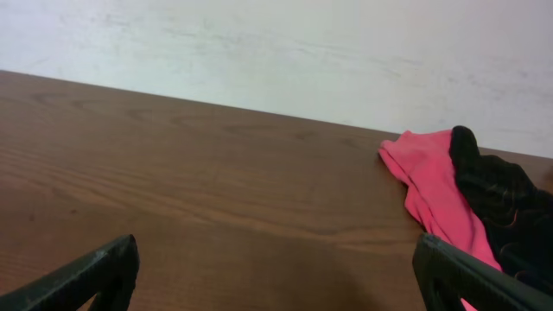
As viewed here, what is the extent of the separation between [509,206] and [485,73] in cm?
29.5

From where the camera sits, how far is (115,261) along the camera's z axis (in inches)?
3.23

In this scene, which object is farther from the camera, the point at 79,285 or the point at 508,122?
the point at 508,122

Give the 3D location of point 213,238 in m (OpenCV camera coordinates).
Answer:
(-0.065, 0.091, 0.304)

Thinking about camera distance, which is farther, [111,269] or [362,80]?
[362,80]

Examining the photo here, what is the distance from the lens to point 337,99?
1.919 ft

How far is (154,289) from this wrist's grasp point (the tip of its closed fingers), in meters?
0.204

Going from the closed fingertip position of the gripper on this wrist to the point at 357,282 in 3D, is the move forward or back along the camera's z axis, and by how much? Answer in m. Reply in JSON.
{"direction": "forward", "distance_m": 0.184}

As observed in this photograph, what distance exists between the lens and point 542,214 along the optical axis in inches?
14.09

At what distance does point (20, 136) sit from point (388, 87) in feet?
2.098

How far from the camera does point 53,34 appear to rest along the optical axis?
58.5cm

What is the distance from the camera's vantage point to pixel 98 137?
0.445 meters

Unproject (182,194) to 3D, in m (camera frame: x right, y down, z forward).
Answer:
(-0.116, 0.052, 0.356)

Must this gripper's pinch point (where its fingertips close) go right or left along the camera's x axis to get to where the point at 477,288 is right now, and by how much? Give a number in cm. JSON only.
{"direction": "right", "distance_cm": 4.9}

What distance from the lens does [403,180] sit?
0.440 metres

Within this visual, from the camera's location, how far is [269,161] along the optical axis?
0.447 meters

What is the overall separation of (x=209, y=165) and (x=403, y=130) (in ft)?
1.389

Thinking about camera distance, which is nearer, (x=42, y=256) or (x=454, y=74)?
(x=42, y=256)

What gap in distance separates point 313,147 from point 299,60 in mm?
181

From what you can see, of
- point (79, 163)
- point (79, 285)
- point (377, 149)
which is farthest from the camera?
point (377, 149)

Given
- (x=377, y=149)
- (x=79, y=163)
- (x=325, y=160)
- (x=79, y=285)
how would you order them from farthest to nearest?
(x=377, y=149) → (x=325, y=160) → (x=79, y=163) → (x=79, y=285)

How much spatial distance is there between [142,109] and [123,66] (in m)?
0.127

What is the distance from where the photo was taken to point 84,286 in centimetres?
6.9

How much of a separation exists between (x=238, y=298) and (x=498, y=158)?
466 millimetres

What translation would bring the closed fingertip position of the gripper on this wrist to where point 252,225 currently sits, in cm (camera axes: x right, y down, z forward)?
(-2.4, 4.8, 23.1)

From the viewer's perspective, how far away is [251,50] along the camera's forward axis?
554mm

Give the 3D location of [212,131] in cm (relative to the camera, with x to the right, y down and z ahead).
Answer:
(-11.1, -4.1, 51.0)
